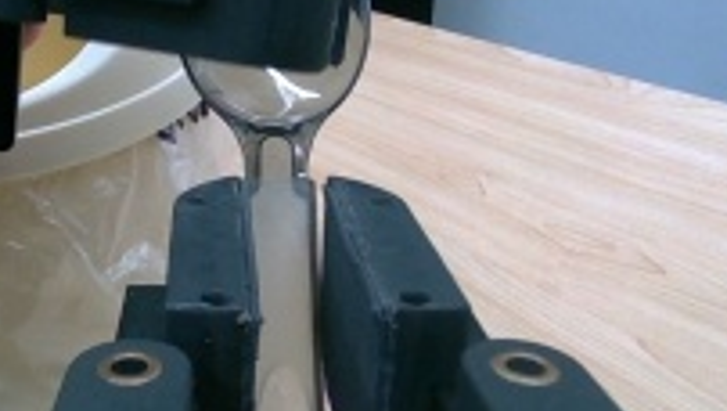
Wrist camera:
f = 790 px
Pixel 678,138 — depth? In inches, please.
19.5 inches.

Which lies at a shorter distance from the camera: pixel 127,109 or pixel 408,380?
Pixel 408,380.

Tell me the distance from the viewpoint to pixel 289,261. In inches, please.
3.8 inches.

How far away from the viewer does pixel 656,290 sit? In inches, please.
14.7 inches.

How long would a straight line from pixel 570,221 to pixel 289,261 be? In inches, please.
13.5 inches.

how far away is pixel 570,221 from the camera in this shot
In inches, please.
16.6 inches.

